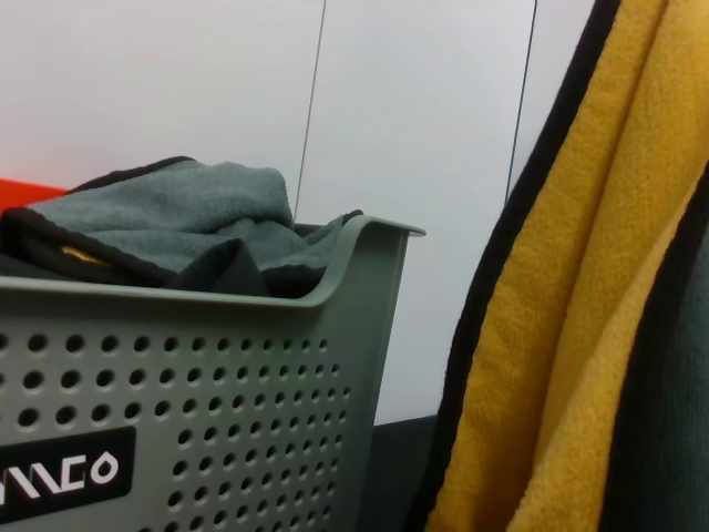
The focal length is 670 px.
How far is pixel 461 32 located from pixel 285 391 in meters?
0.620

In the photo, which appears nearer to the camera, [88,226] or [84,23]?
[88,226]

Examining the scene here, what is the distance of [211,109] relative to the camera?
1.707 feet

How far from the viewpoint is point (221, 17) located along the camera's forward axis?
520 mm

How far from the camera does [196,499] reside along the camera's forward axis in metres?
0.230

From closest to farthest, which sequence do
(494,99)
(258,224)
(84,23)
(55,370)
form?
(55,370) < (258,224) < (84,23) < (494,99)

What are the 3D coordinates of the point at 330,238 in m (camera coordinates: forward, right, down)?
(0.304, -0.007, -0.014)

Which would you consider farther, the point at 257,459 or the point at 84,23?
the point at 84,23

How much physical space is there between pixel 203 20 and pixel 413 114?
0.274m

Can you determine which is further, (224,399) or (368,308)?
(368,308)

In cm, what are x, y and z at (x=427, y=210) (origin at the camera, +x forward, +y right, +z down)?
(75.1, 8.9, -6.6)

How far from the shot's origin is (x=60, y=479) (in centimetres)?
18.7

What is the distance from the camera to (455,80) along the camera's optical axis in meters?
0.767

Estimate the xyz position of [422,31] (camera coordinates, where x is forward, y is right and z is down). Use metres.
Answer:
(0.711, 0.079, -0.250)

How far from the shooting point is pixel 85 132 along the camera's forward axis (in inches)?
17.61

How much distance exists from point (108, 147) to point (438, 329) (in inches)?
17.92

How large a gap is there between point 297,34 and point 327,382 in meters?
0.397

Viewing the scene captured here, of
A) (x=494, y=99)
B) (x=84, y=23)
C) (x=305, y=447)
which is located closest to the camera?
(x=305, y=447)

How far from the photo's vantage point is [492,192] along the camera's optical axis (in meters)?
0.856

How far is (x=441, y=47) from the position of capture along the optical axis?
2.428 feet

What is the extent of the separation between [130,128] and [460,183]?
0.432 m

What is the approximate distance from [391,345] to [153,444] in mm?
529

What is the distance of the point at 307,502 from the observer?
0.273m
